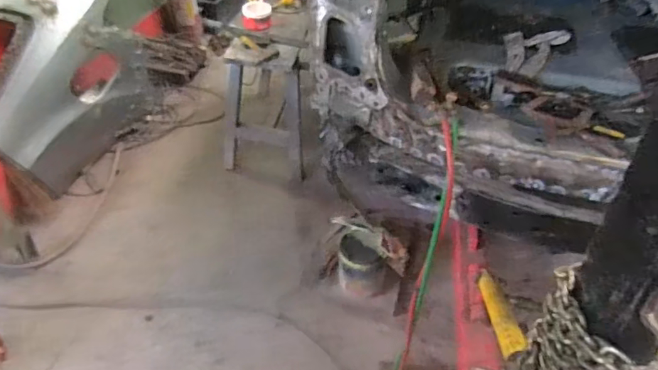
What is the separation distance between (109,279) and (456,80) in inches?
53.97

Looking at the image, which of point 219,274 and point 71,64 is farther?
point 71,64

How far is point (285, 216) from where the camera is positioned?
2066 mm

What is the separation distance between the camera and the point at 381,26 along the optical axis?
110.1 centimetres

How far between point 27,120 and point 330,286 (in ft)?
4.334

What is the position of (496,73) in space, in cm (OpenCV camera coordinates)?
(43.3, -28.9, 127.4)

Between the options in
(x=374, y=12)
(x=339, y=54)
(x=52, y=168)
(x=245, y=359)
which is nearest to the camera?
(x=374, y=12)

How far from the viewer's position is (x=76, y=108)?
6.596 ft

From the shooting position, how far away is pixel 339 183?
1915 millimetres

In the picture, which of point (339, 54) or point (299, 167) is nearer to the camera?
point (339, 54)

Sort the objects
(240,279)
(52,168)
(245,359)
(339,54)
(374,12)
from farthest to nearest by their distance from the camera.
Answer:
(52,168) → (240,279) → (245,359) → (339,54) → (374,12)

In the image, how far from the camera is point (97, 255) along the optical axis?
5.996ft

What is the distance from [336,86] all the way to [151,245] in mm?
1065

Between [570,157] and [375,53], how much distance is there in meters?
0.475

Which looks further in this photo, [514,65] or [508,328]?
[514,65]

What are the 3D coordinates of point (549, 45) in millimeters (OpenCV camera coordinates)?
(639, -406, 1434)

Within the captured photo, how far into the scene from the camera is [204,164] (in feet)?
6.887

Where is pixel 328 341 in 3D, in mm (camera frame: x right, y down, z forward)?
(-4, 526, 1630)

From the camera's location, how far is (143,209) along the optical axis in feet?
6.493

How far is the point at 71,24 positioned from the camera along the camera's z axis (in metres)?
1.931

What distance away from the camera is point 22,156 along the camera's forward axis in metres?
1.824

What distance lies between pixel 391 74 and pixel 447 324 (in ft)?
2.863

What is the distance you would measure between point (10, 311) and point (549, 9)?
2212 millimetres
